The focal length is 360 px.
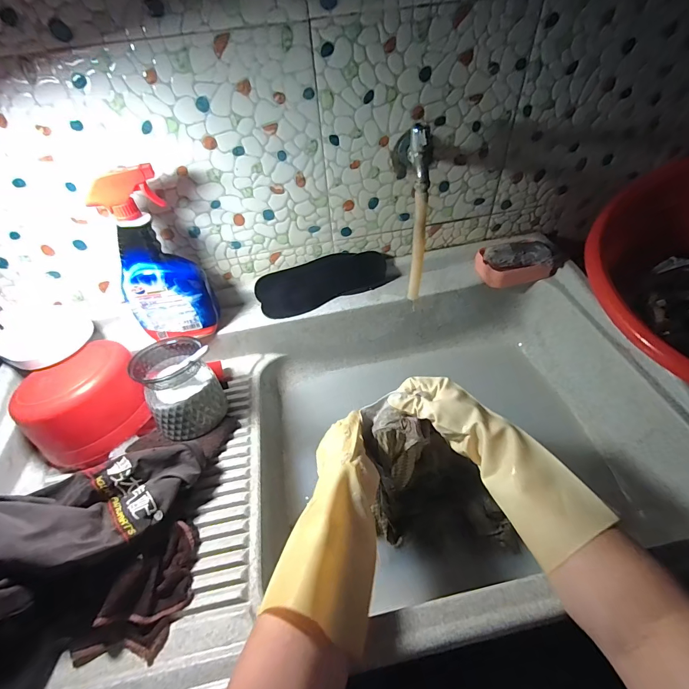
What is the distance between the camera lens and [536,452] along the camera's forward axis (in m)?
0.382

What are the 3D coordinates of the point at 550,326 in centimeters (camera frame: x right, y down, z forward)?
(37.8, -3.3, 66.1)

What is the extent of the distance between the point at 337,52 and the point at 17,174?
17.63 inches

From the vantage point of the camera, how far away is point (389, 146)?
1.784 feet

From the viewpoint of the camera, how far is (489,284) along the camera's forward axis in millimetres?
655

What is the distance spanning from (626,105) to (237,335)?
0.728m

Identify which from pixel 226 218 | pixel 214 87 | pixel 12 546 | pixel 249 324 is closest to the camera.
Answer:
pixel 12 546

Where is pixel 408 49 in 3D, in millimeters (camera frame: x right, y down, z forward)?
(82, -376, 460)

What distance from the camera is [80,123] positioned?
17.98 inches

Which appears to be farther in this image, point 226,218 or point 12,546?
point 226,218

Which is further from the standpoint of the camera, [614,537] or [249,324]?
[249,324]

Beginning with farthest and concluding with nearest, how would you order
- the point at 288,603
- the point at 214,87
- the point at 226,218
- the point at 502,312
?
the point at 502,312 → the point at 226,218 → the point at 214,87 → the point at 288,603

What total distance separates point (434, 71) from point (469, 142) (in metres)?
0.121

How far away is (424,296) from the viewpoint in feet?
2.179

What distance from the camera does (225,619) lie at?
376 mm

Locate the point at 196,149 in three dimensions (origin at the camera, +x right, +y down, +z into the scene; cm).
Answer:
(-20.5, -27.0, 49.8)

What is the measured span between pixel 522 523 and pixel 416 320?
0.402m

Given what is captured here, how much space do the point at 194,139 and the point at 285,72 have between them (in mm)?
149

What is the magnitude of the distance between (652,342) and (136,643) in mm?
719

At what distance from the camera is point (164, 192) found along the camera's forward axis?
0.533 meters

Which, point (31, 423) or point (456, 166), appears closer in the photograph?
point (31, 423)

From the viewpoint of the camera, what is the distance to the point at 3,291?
58.3 centimetres

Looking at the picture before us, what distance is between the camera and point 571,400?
633 mm
